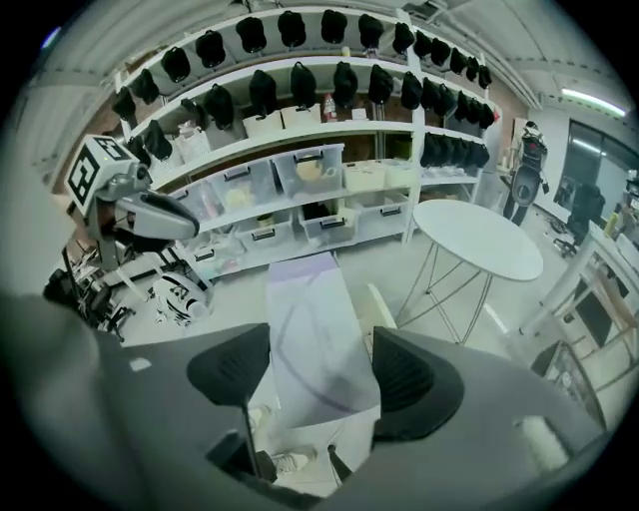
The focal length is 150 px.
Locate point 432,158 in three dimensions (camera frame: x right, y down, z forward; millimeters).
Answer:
(816, -705, 855)

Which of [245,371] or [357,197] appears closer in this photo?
[245,371]

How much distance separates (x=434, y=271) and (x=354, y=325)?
1305mm

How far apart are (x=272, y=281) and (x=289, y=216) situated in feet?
3.404

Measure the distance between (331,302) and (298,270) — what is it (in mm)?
34

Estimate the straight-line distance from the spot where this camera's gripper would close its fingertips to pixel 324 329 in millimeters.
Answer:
22

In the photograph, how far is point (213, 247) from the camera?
0.919m

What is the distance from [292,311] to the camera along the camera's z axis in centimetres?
9.4

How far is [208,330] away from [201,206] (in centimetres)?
92.9

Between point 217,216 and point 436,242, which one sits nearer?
point 436,242

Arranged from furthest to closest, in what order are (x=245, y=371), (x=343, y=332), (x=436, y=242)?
(x=436, y=242), (x=343, y=332), (x=245, y=371)

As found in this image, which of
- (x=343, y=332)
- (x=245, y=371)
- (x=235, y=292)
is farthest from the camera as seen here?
(x=235, y=292)

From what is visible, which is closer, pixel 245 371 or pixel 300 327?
pixel 245 371

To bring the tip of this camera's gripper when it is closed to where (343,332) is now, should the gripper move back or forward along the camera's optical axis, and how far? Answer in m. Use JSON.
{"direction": "back", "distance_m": 0.022}

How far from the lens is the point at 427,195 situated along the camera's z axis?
1443 millimetres

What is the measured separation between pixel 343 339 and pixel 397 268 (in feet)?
3.979

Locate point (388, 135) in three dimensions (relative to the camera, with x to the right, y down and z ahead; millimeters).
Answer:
(683, -1221, 1243)

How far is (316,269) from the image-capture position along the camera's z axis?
0.352 feet

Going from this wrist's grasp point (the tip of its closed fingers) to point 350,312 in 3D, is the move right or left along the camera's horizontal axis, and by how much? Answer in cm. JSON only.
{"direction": "right", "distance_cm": 2.5}

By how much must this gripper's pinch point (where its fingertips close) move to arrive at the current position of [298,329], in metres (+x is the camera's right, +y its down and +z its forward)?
(-0.009, -0.005, -0.019)

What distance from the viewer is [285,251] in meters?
1.228

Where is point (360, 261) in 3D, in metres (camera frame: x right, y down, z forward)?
(0.327, 0.079, 1.264)

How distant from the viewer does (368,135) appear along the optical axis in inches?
49.36

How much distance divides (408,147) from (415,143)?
34.8 centimetres

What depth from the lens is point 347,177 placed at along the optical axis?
2.824 feet

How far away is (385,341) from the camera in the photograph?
0.073 meters

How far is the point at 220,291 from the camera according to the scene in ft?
3.930
